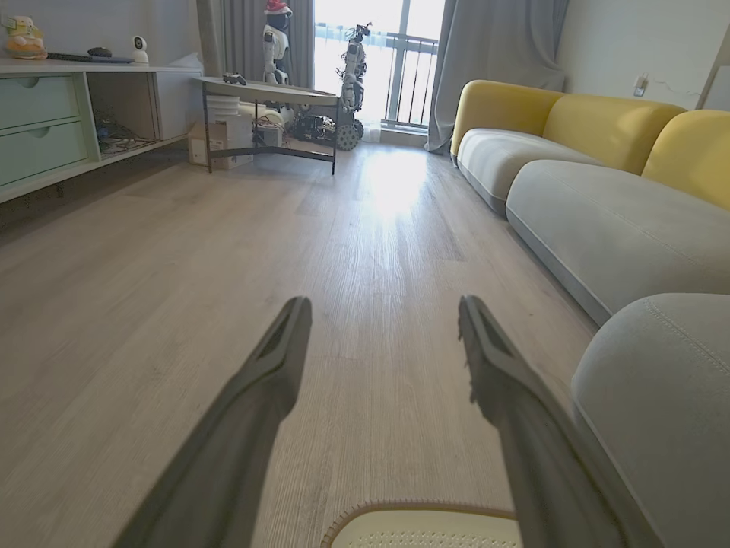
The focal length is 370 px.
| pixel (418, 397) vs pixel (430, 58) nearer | pixel (418, 397) |
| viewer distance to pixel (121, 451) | 63.7 cm |
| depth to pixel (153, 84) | 181.4 cm |
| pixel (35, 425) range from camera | 66.7 cm |
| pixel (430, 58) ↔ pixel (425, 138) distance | 79.3 cm |
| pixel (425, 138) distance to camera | 374.0 cm |
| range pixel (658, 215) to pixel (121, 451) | 131.2 cm |
